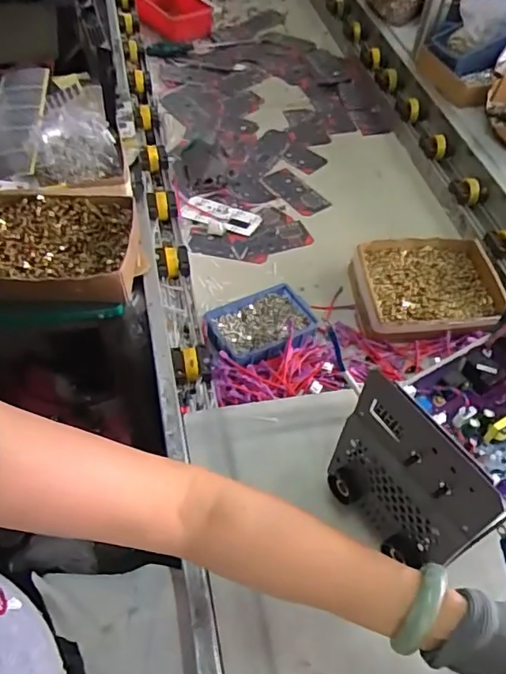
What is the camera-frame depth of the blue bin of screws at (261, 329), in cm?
78.9
